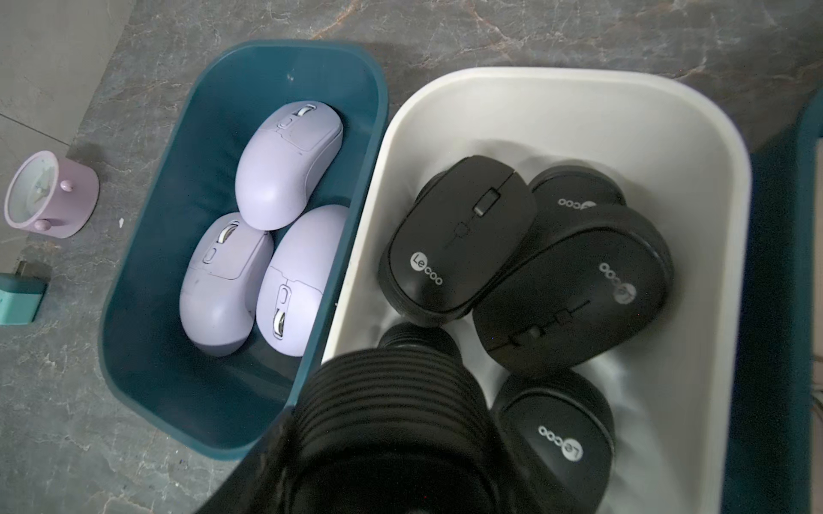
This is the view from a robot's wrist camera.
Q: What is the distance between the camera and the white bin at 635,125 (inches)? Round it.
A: 6 inches.
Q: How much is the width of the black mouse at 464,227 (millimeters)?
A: 55 millimeters.
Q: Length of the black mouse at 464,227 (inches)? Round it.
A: 4 inches.
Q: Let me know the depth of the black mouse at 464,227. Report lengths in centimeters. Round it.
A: 15 centimeters.
